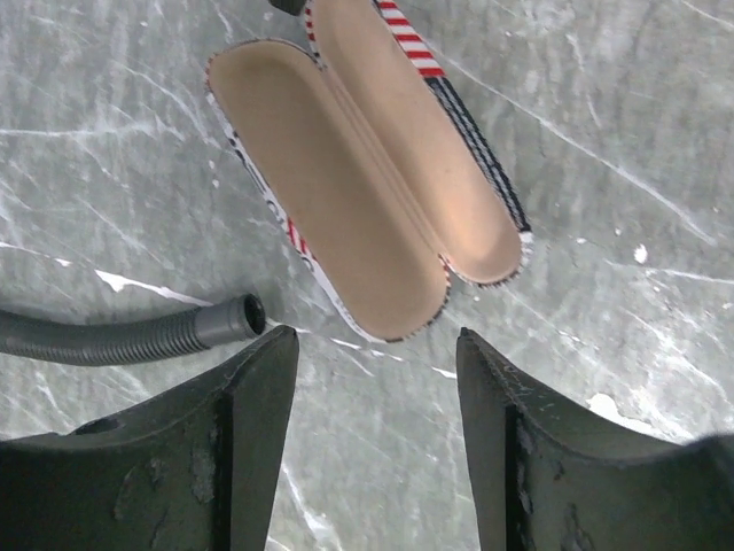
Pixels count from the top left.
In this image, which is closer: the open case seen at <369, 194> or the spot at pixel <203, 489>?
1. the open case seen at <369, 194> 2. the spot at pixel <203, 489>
2
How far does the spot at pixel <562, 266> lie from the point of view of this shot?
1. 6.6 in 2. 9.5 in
2
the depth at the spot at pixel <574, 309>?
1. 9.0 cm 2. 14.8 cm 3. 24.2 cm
3
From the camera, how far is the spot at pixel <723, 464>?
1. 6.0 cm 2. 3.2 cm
2
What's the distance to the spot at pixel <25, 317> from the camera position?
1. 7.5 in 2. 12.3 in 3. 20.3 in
2
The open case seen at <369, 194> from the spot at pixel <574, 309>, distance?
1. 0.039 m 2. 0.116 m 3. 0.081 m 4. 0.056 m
2
